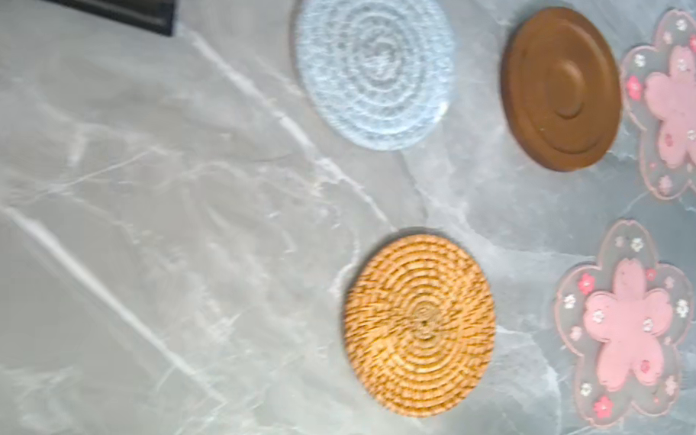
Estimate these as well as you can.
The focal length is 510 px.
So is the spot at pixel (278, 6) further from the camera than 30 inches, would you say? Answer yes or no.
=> no
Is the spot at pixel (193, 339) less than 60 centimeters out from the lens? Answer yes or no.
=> yes
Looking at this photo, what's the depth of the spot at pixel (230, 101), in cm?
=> Depth: 29.8 centimeters.
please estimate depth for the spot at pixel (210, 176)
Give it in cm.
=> Roughly 28.9 centimeters from the viewpoint.
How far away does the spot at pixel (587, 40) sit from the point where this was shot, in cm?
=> I'd estimate 38.3 centimeters.
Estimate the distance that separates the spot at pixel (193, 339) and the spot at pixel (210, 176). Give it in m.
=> My estimate is 0.081 meters.
